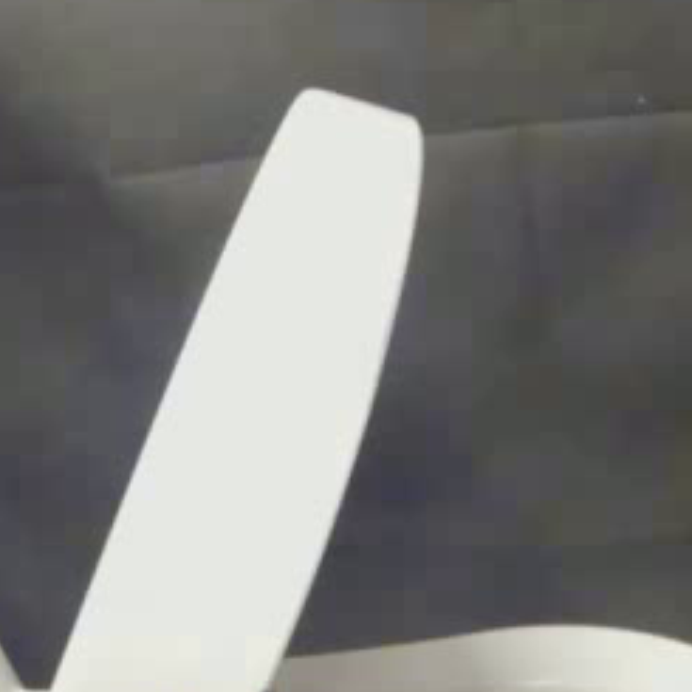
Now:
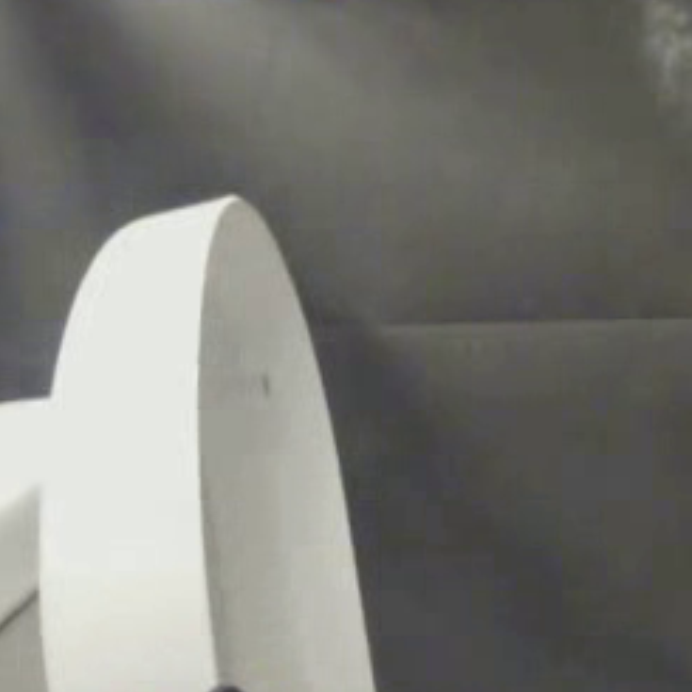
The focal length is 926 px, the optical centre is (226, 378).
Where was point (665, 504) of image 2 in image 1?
[443, 334]
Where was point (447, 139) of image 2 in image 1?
out of view
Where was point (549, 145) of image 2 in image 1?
out of view
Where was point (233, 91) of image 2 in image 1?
out of view
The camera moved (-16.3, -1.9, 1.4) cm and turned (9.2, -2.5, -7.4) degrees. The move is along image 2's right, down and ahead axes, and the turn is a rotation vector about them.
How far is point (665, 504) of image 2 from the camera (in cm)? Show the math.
Same point in image 1: (443, 334)
Lens distortion: too large to triangulate
Depth by eye ~ 71.1 cm
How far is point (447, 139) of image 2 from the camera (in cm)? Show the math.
Same point in image 1: out of view, so can't triangulate
Depth by eye ~ 70.1 cm
